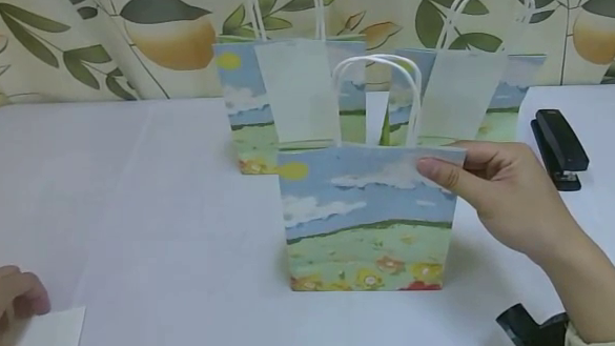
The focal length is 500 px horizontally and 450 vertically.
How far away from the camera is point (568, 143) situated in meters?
0.567

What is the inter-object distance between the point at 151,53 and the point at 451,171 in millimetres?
441

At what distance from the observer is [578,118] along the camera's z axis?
25.69 inches

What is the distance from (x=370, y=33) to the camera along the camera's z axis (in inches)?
24.44

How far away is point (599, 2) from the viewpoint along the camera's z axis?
0.560 meters

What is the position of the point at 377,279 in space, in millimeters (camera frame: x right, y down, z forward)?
(70, 115, 518)

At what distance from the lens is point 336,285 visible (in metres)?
0.523

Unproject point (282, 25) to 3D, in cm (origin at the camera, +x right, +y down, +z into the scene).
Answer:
(-3.2, -20.3, 61.2)

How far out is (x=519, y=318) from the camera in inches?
16.53

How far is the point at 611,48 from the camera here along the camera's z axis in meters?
0.620

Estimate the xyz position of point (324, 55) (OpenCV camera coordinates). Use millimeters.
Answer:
(16, -127, 482)

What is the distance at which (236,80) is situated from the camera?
52.2 cm

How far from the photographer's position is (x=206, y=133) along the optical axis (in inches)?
26.78
